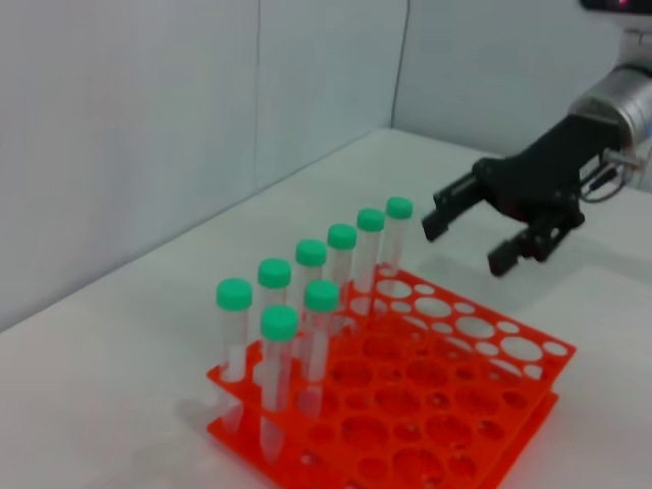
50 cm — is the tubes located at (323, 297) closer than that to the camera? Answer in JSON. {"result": true}
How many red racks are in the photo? Just one
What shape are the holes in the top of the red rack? The holes are round.
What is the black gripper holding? Nothing
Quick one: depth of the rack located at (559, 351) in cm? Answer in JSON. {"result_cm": 46.9}
